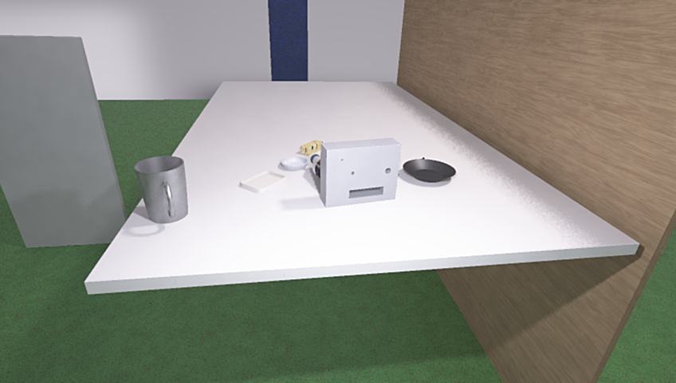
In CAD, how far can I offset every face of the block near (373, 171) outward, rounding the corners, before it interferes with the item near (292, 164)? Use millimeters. around 179 mm
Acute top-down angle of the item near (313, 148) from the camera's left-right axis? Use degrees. around 57 deg
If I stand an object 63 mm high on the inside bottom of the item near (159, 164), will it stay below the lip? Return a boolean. true
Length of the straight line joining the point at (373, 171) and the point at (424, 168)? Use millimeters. around 284 mm
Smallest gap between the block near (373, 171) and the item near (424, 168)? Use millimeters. around 90 mm
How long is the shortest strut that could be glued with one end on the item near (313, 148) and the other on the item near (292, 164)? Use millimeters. around 54 mm
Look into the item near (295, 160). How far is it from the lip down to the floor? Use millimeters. around 13 mm
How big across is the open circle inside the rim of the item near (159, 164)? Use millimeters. around 88 mm
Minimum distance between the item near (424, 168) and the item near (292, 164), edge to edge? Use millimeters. around 271 mm
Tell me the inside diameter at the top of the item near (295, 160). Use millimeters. around 71 mm
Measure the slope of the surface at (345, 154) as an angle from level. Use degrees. around 89 deg
